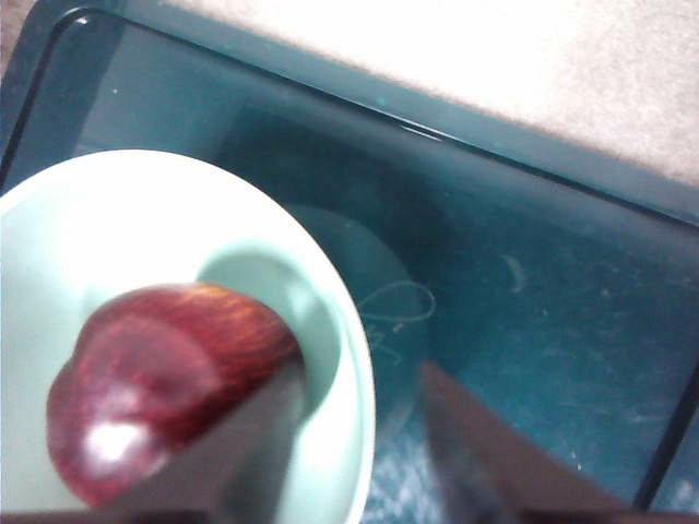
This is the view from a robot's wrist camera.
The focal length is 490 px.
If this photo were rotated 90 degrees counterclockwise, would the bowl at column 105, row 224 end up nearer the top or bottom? bottom
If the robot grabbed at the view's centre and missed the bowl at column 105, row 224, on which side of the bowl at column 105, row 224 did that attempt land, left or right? right
